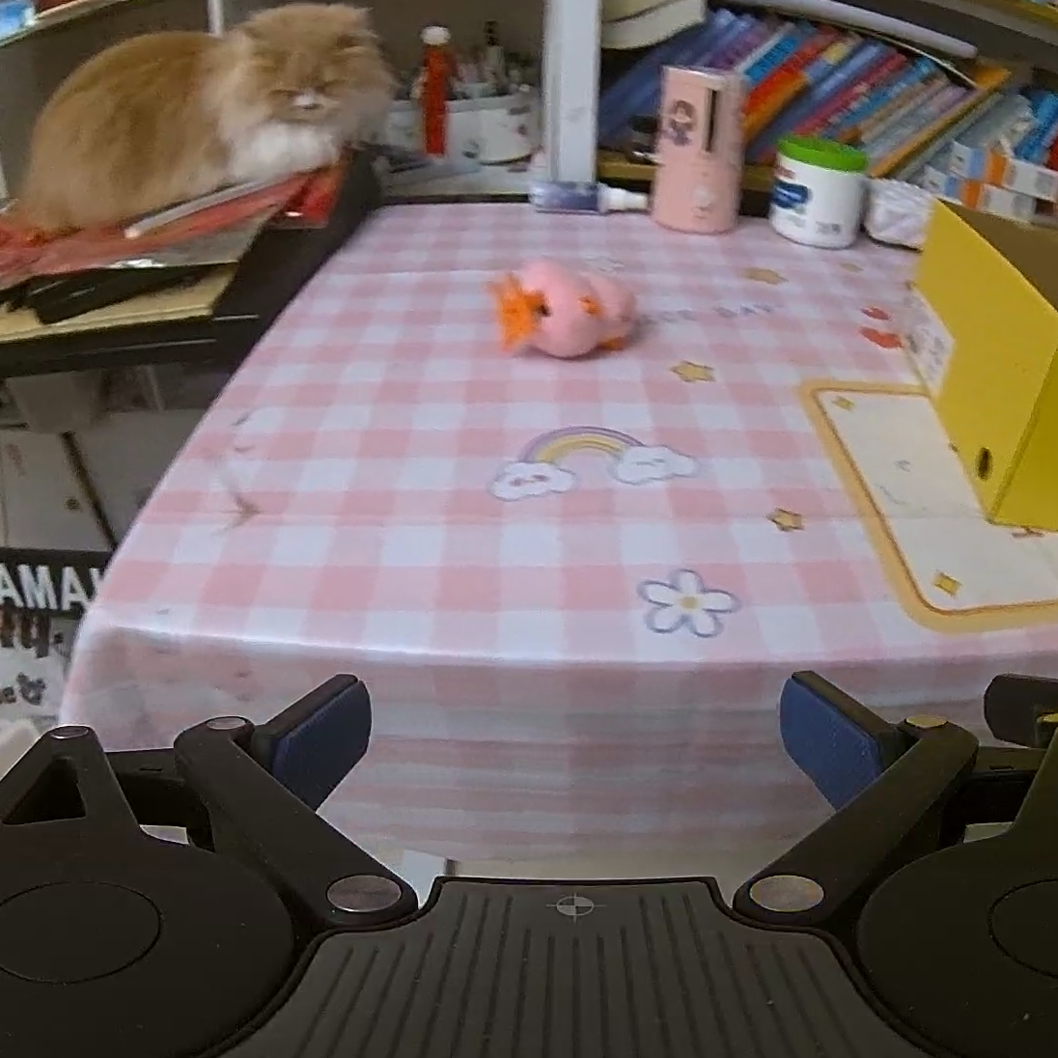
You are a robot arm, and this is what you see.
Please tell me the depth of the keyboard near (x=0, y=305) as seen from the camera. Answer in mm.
Roughly 505 millimeters.

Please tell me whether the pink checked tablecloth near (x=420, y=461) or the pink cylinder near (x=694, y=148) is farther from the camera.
the pink cylinder

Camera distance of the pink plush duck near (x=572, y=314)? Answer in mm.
414 millimeters or so.

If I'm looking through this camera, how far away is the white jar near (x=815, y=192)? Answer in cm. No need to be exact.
62 centimeters, roughly.

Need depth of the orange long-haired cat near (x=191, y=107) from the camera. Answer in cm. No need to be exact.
Its depth is about 52 centimeters.

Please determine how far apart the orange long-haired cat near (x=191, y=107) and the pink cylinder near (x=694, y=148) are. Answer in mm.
They're about 474 millimeters apart.

